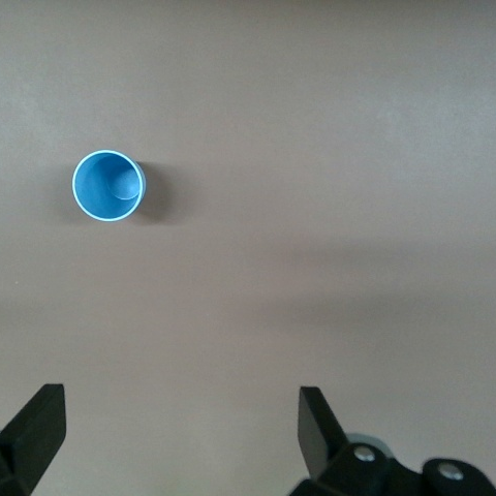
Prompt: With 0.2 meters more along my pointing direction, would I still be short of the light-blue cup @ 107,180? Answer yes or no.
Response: yes

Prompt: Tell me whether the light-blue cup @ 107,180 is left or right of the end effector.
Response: left

